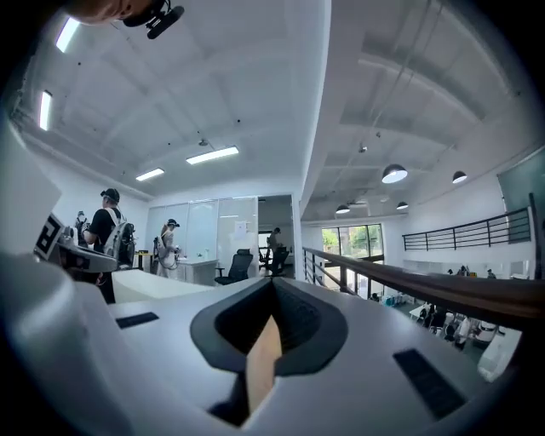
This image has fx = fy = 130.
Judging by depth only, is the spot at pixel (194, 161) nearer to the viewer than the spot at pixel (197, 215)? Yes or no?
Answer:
Yes
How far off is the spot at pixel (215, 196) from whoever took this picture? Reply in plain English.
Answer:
The spot at pixel (215, 196) sits about 11.3 feet away.
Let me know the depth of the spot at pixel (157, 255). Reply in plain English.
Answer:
The camera is 6.4 feet from the spot at pixel (157, 255).
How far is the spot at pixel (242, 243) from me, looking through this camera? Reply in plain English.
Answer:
It's 10.1 feet away.
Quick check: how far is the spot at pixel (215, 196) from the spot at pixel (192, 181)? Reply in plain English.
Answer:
3.9 feet or so.
